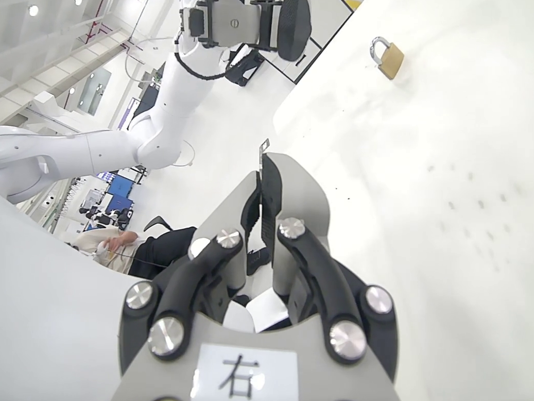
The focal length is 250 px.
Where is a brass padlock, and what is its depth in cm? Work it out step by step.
Location: (388, 59)
Edge pixels: (376, 65), (396, 46)
Size in pixels = sqrt((396 - 376)**2 + (65 - 46)**2) = 28 px
Real size ~ 4.3 cm
Distance = focal length * real size / size in pixels = 250 * 4.3 / 28 = 38.4 cm
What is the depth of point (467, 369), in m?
0.17
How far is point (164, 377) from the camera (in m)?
0.05
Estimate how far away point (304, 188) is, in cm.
10.1
